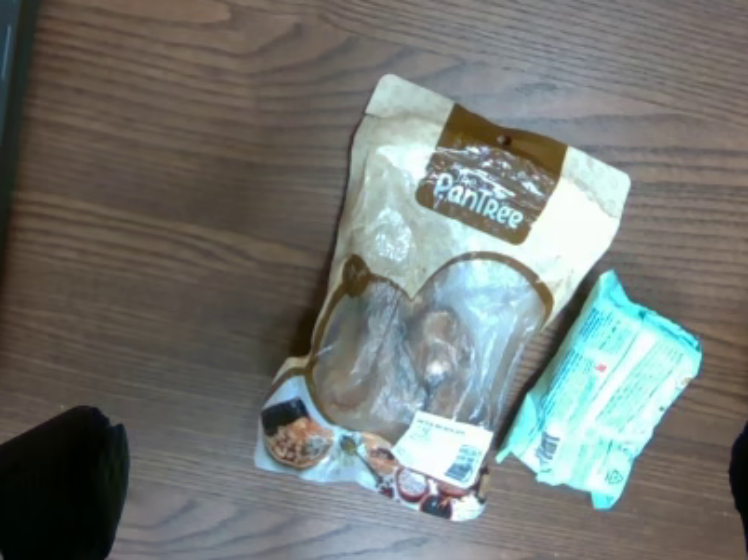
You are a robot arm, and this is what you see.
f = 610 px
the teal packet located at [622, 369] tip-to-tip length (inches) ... 4.6
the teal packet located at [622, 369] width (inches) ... 2.8
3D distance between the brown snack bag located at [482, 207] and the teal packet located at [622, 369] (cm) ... 12.0
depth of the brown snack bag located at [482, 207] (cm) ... 33.7
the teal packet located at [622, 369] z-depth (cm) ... 33.8
